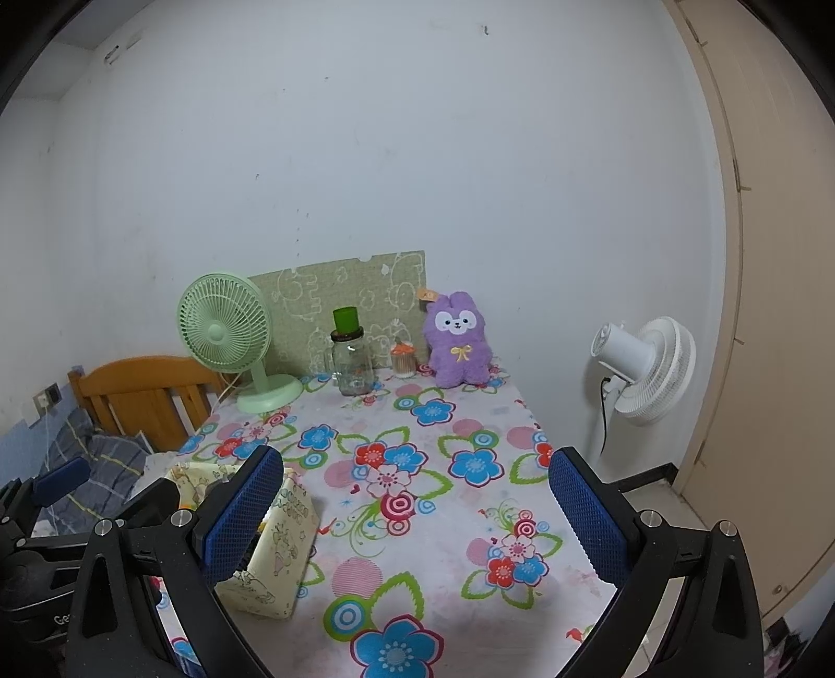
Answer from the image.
In a horizontally mirrored copy of this shot, the fuzzy purple plush rabbit located at (453, 328) sits on which side of the pale green desk fan located at (224, 323), right or left? Answer: left
On a mirror-reversed display of this view, which side of the fuzzy purple plush rabbit located at (453, 328) would the pale green desk fan located at (224, 323) show up on, right or left? Answer: right
